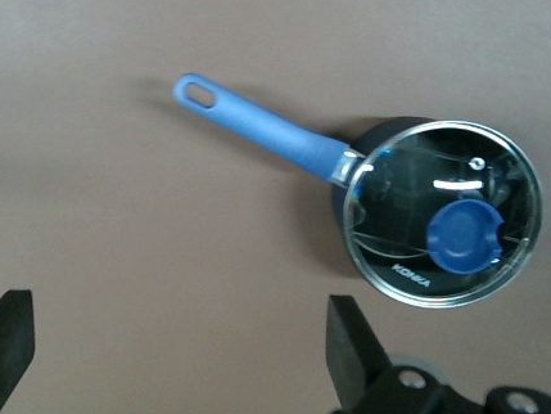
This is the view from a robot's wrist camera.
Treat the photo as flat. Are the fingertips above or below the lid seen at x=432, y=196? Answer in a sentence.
In the photo, the fingertips are below the lid seen at x=432, y=196.
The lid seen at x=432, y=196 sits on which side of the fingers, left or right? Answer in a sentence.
Relative to the end effector, the lid seen at x=432, y=196 falls on the right.
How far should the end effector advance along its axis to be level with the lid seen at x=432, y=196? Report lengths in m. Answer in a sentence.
Looking down the gripper's axis, the fingertips are behind the lid seen at x=432, y=196 by 0.310 meters.
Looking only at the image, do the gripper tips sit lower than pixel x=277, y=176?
Yes.
